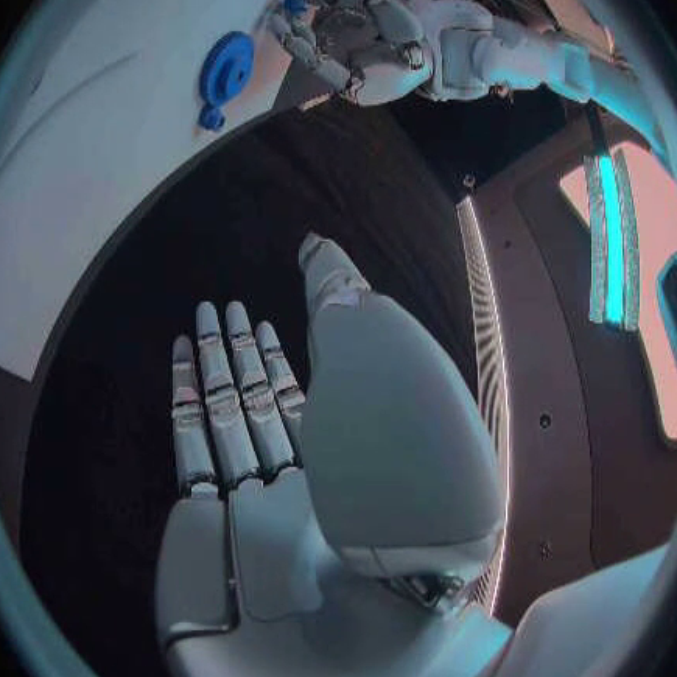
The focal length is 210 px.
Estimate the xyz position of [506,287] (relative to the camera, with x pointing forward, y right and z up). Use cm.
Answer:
(158.3, 157.2, 38.9)

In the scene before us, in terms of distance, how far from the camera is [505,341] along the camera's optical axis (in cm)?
147.2

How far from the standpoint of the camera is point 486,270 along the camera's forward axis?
1.84 meters

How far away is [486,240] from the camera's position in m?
1.93

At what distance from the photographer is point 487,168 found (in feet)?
6.54

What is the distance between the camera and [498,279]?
1683mm

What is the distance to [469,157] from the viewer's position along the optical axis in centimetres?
198.8

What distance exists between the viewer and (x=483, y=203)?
2.08m

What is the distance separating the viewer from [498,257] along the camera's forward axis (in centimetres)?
173.8

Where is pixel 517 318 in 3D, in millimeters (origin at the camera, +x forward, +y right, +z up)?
(1416, 1529, 143)

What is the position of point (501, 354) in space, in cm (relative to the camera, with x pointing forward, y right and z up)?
(146.8, 138.3, -10.1)

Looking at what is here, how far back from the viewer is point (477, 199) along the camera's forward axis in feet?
7.14
